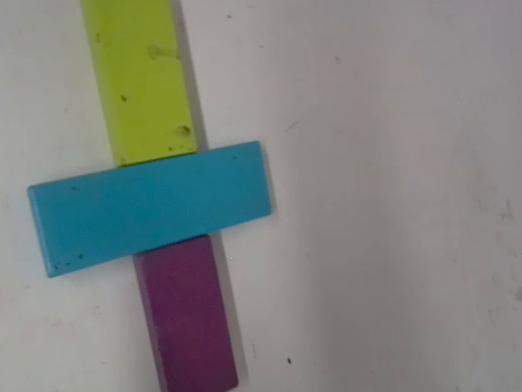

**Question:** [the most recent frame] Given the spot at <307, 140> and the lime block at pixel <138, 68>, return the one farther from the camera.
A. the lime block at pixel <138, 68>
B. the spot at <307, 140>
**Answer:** B

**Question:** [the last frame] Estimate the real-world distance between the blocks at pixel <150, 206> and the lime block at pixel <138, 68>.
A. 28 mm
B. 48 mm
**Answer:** B

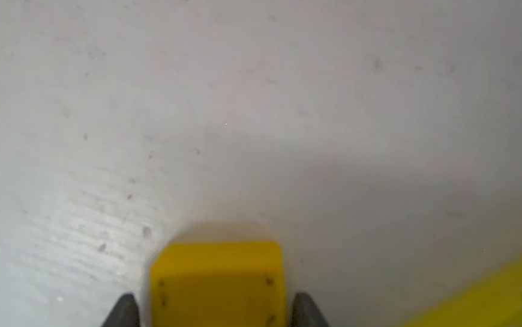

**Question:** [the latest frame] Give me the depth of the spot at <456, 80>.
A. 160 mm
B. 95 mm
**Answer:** B

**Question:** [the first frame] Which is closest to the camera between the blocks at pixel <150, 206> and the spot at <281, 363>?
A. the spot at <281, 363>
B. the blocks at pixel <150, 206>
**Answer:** B

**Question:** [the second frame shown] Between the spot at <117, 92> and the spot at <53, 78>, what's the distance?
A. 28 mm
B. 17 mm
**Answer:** B

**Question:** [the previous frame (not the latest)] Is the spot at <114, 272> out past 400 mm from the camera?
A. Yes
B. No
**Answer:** B

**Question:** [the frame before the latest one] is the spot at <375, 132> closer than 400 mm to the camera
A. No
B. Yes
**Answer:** B

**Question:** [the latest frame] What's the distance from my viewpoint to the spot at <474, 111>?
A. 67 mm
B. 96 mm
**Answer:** B

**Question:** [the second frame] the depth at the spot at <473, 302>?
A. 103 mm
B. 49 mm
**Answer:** A

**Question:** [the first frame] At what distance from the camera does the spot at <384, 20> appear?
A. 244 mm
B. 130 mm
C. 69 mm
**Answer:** A

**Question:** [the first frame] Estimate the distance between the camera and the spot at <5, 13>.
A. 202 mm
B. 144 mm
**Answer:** B

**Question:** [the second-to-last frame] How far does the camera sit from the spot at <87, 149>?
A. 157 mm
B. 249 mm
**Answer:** A

